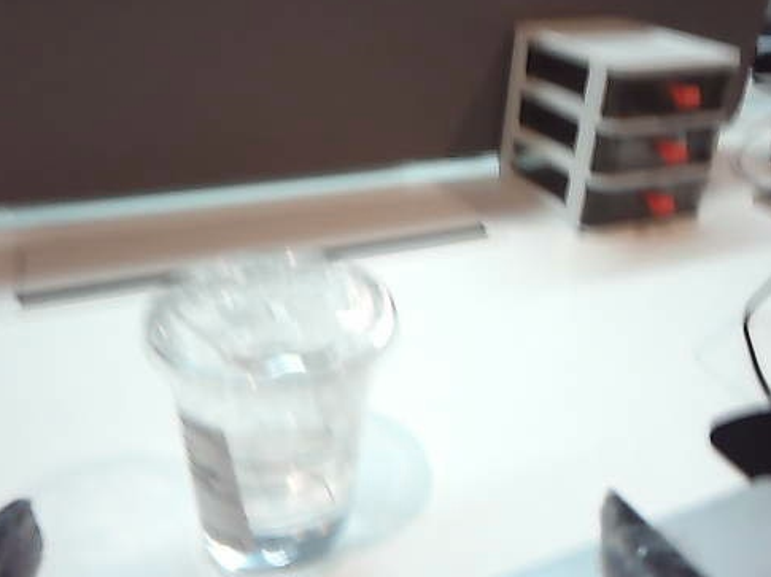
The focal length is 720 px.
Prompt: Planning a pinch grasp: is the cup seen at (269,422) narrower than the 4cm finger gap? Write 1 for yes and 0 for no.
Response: 0

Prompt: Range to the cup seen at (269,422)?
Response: roughly 0.253m

